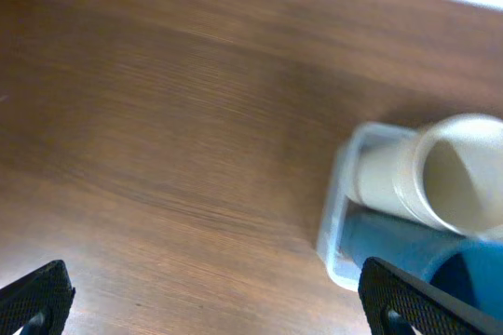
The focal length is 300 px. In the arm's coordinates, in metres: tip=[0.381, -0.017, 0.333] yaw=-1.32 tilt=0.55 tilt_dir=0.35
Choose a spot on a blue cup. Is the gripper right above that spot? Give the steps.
Blue cup: pixel (467, 266)
Going straight down, the gripper lands at: (232, 213)
Offset right in the picture ~ 0.207 m
Offset up in the picture ~ -0.035 m
Picture right, in the arm's axes = (cos(yaw), sin(yaw)) = (cos(-1.32), sin(-1.32)) = (0.248, -0.969)
Picture up, in the arm's axes = (-sin(yaw), cos(yaw)) = (0.969, 0.248)
Move = offset right * picture right + offset up * picture up = 0.207 * (0.248, -0.969) + (-0.035) * (0.969, 0.248) = (0.017, -0.209) m
Target = tip + move = (0.381, -0.017) + (0.017, -0.209) = (0.398, -0.226) m
Distance to move = sqrt(0.017**2 + (-0.209)**2) = 0.210 m
Lined up (within 0.02 m)? 0.210 >= 0.02, so no
